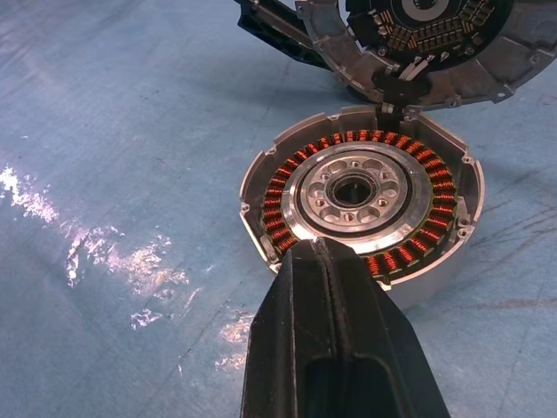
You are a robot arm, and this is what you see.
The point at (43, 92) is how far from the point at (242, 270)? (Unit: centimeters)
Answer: ~32.0 cm
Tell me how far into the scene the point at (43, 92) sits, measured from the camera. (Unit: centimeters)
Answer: ~35.0 cm
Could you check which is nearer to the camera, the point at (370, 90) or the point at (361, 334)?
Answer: The point at (361, 334)
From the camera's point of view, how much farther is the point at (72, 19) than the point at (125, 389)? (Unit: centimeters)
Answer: ~31.4 cm
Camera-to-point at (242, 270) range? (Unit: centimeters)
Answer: ~17.2 cm
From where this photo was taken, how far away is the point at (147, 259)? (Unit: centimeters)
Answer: ~18.9 cm
